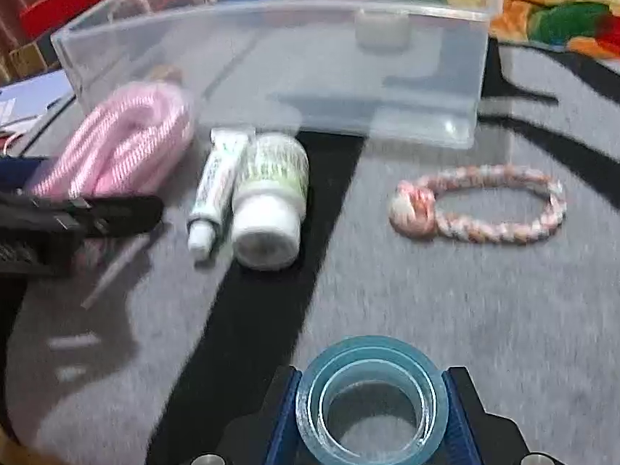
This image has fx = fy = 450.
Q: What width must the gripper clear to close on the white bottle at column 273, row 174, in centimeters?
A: About 2.8 centimeters.
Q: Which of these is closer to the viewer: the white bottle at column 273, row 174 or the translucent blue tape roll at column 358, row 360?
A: Should be the translucent blue tape roll.
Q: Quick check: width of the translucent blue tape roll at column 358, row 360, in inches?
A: Best guess: 1.4 inches.
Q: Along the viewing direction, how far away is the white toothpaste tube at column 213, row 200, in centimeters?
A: It's 17.9 centimeters away.
